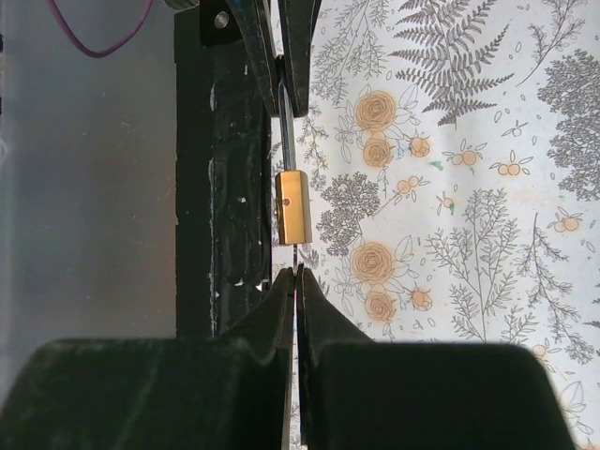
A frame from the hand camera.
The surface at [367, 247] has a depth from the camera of 35.5 cm.
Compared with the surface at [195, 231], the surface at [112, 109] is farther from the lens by 6.8 cm.
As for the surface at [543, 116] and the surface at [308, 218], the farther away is the surface at [543, 116].
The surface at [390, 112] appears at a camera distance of 35.1 cm.
